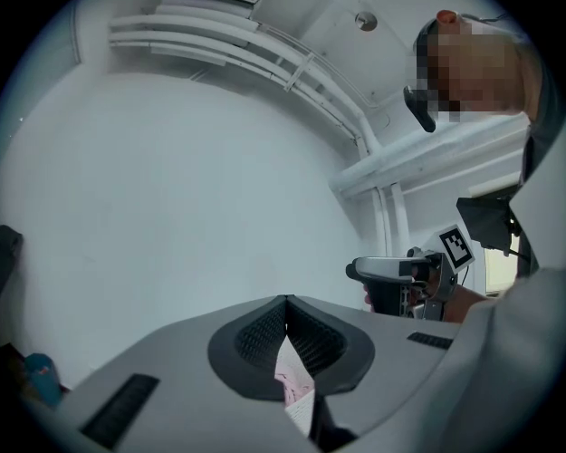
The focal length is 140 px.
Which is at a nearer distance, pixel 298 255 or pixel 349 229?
pixel 298 255

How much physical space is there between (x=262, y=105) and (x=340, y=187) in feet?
3.548

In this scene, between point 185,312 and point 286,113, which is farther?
point 286,113

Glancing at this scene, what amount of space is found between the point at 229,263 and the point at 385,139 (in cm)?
184.1

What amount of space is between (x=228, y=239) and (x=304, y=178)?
76.0 cm

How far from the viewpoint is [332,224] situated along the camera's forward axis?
3.782 ft

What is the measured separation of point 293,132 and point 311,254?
1112 mm

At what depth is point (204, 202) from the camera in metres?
0.668

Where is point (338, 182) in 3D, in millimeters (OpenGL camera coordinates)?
(515, 413, -1195)

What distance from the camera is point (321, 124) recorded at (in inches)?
57.39

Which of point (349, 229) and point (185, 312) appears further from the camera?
point (349, 229)

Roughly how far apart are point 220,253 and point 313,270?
0.640m

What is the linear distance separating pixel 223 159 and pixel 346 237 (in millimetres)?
1195

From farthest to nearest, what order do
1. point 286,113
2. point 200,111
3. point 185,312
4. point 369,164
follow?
point 286,113 > point 369,164 > point 200,111 > point 185,312

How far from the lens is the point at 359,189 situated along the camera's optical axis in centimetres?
118.3

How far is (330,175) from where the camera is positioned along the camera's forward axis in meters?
1.294

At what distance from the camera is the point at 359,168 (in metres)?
1.009

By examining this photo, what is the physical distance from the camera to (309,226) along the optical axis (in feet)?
3.292

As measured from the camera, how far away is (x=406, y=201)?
3.448 feet

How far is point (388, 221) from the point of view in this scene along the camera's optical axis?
0.993 m

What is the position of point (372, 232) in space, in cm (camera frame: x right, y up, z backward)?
(95.5, -6.1, -130.3)

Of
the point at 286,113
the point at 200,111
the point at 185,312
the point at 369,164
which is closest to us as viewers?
the point at 185,312

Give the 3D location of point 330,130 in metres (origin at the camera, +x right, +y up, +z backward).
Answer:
(0.615, 1.264, -1.539)
